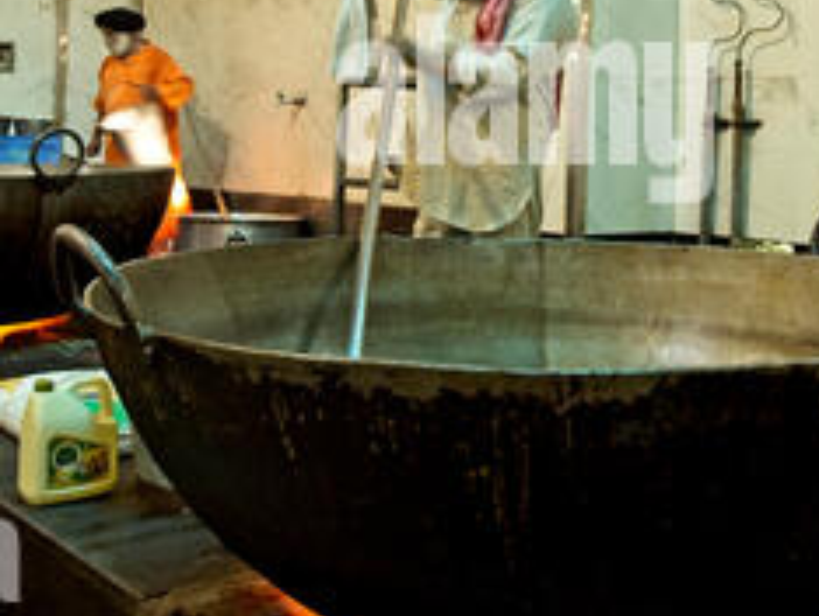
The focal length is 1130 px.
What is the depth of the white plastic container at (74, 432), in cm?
164.1
